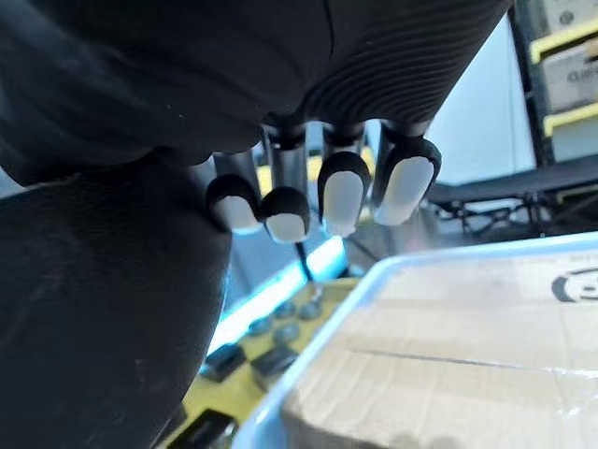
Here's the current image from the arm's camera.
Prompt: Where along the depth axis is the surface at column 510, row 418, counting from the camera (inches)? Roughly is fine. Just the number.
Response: 6

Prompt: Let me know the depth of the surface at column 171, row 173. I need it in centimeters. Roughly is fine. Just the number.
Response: 9

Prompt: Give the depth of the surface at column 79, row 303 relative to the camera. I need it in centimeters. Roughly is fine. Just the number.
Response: 7

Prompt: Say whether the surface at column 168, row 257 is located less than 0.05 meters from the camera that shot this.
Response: no

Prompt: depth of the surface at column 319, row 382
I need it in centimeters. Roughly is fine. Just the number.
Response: 23

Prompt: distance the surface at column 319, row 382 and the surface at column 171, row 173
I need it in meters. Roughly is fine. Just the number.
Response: 0.20

